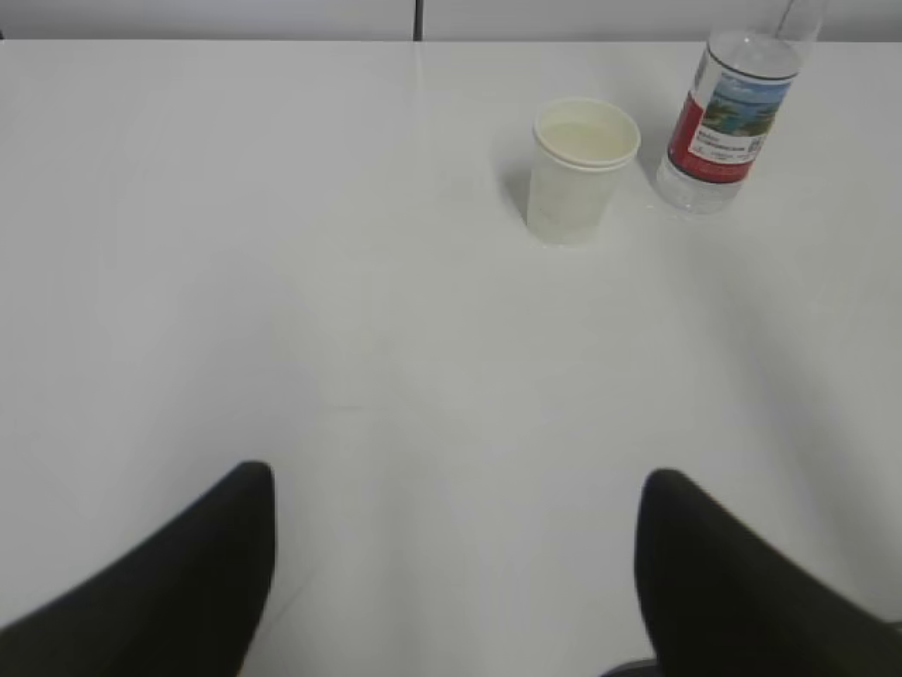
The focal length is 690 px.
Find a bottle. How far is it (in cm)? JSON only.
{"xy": [729, 126], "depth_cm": 47.7}
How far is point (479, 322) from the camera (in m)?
0.452
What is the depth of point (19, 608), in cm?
31.8
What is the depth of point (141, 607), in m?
0.075
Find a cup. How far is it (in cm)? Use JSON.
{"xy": [579, 168], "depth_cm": 44.3}
